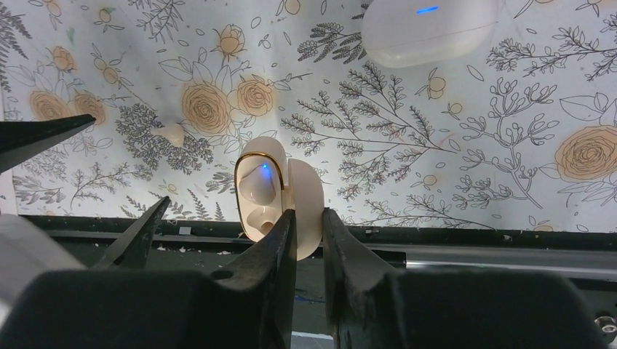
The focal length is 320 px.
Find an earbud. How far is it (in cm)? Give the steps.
Location: (255, 185)
Edge pixels: (238, 190), (272, 183)
Span in pixels = sqrt((272 - 238)^2 + (190 - 183)^2) = 35 px
Actual span: about 1.7 cm
Depth = focal length * actual span / span in pixels = 320 * 1.7 / 35 = 15.5 cm
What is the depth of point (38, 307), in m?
0.032
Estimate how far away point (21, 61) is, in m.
0.245
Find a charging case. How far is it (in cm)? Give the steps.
Location: (418, 32)
Edge pixels: (361, 33), (490, 33)
Span in pixels = 490 - 361 = 129 px
Actual span: about 6.4 cm
Depth = focal length * actual span / span in pixels = 320 * 6.4 / 129 = 15.9 cm
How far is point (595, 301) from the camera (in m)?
0.243
